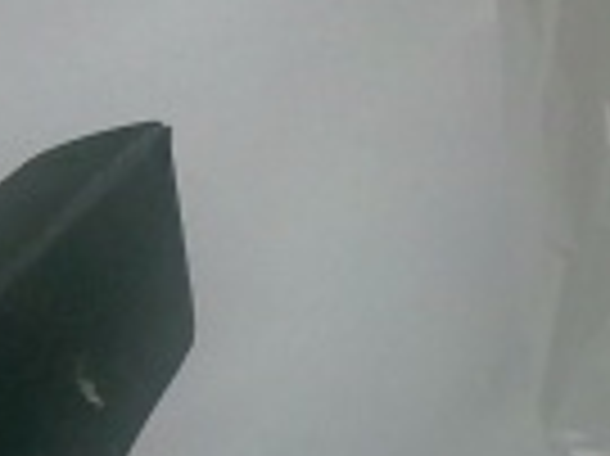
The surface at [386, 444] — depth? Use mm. 227mm
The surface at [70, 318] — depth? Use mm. 83mm
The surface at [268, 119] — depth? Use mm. 305mm
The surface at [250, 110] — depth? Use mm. 308mm
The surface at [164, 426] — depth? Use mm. 233mm
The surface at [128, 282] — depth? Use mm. 92mm
